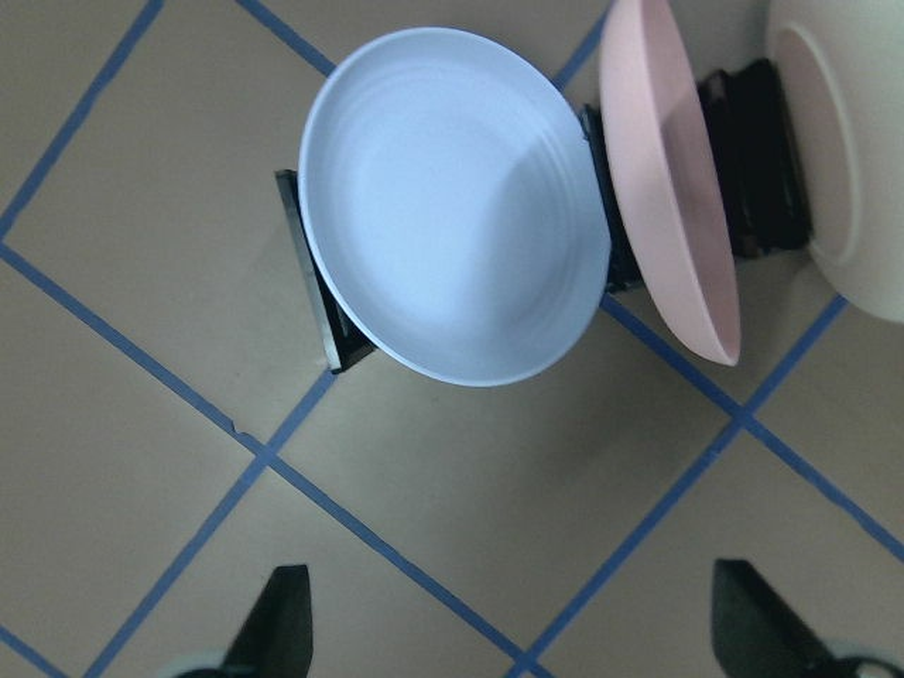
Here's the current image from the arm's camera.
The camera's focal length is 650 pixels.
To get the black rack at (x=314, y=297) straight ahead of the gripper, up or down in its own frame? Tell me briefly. Move the gripper up.
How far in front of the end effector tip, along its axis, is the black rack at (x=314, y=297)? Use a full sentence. The forward distance from the fingertips along the approach axis to the black rack at (x=314, y=297) is 0.224m.
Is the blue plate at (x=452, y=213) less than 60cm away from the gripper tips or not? Yep
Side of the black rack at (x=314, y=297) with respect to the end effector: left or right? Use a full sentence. With the gripper as reference, the black rack at (x=314, y=297) sits to the left.
